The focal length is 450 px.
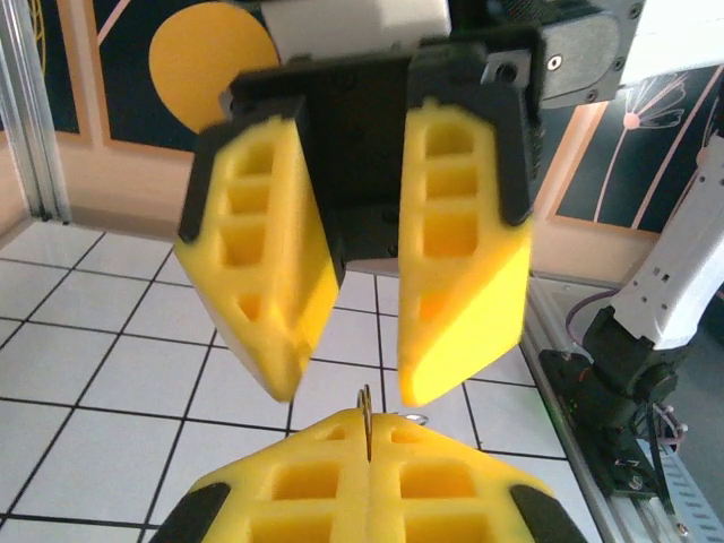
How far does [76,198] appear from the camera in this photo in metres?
0.703

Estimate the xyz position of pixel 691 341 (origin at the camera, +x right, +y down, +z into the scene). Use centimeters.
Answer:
(32.5, 6.6, 43.3)

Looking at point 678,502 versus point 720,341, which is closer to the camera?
point 678,502

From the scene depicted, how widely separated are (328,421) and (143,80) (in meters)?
0.667

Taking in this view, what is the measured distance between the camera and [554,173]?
2.277ft

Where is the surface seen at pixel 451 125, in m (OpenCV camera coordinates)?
(0.021, -0.034, 0.101)

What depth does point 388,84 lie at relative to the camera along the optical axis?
124mm

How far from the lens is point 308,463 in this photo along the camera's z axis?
72 millimetres

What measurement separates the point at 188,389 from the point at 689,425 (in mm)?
603

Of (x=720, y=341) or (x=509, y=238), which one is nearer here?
(x=509, y=238)

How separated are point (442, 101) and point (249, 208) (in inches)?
2.07

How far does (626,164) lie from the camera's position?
0.689 metres

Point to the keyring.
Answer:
(365, 421)

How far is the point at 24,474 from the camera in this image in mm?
360

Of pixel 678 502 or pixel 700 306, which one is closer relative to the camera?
pixel 700 306

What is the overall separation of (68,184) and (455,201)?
0.774 metres

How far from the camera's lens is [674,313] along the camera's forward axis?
40.4cm

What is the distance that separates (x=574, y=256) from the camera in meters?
0.779
